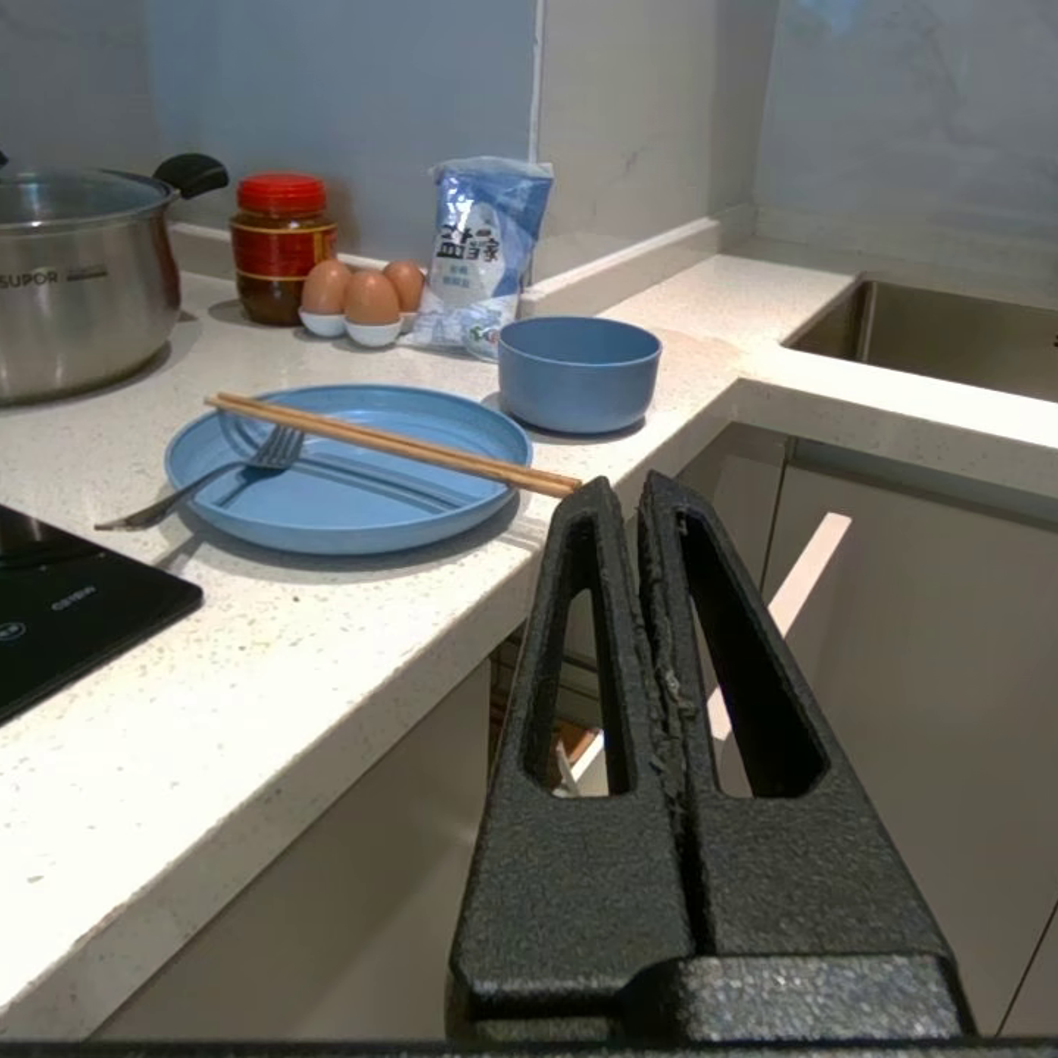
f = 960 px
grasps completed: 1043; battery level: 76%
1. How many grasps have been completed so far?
1043 grasps
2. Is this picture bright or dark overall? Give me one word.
Bright
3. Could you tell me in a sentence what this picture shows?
A black gripper is held in front of a kitchen counter with a blue plate, a fork, chopsticks, a blue bowl, eggs, a jar, a blue and white packet and a metal pot near a sink.
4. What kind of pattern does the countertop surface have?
Small speckles on a pale surface
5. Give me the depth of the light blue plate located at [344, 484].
55.3 centimeters
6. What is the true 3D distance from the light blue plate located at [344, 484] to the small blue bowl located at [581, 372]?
17.0 centimeters
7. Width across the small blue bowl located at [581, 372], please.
10.5 centimeters
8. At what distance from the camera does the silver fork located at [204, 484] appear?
49.9 centimeters
